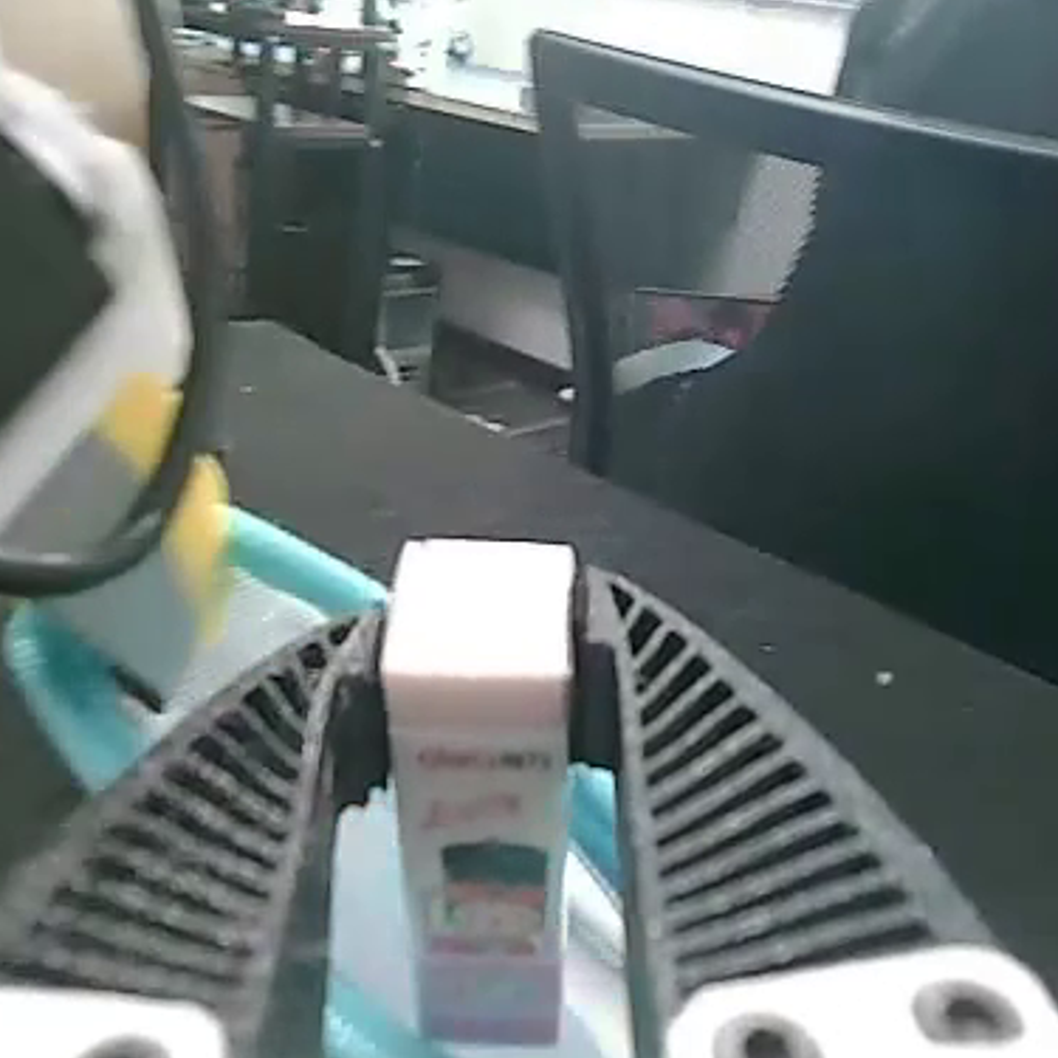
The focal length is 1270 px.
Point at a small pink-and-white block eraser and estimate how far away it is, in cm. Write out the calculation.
Pixel: (475, 664)
Endpoints: (397, 790), (566, 795)
Size in the image = sqrt((566 - 397)^2 + (795 - 790)^2) = 169 px
True size ≈ 1.7 cm
Distance = focal length * true size / size in the image = 1270 * 1.7 / 169 = 12.8 cm
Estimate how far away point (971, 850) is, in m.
0.354
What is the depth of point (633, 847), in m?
0.093
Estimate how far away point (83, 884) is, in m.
0.086
